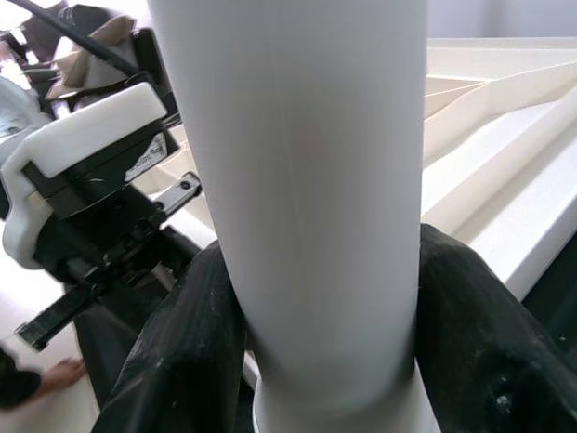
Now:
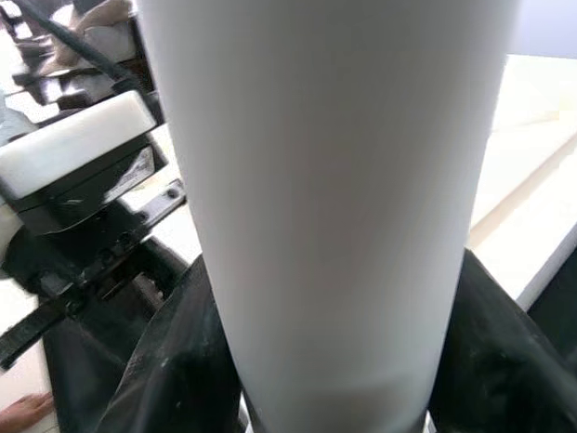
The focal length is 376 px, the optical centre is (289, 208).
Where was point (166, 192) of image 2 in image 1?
[180, 183]
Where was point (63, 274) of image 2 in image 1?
[88, 258]
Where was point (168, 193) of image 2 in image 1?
[182, 184]
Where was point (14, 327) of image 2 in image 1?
[46, 311]
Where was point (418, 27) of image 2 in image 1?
out of view
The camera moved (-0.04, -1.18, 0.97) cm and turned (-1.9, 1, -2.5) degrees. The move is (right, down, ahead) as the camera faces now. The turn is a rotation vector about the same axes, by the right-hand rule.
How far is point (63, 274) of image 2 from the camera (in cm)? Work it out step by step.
In image 1: (88, 258)
Lens distortion: small
Without the rotation = (88, 258) rotated by (1.9, -1, 2.5) degrees = (78, 237)
Shift in y = 237 − 274 = -37 px
Pixels from centre = 237 − 208 = 29 px
Depth = (focal length × move down − pixels from centre × move ahead) ÷ shift = (376 × (-1.18) − 29 × 0.97) ÷ (-37) = (-443.68 − 28.13) ÷ (-37) = -471.81 ÷ (-37) = 12.8 cm
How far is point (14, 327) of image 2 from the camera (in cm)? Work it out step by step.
In image 1: (46, 311)
Lens distortion: small
Without the rotation = (46, 311) rotated by (1.9, -1, 2.5) degrees = (35, 288)
Shift in y = 288 − 327 = -39 px
Pixels from centre = 288 − 208 = 80 px
Depth = (focal length × move down − pixels from centre × move ahead) ÷ shift = (376 × (-1.18) − 80 × 0.97) ÷ (-39) = (-443.68 − 77.6) ÷ (-39) = -521.28 ÷ (-39) = 13.4 cm
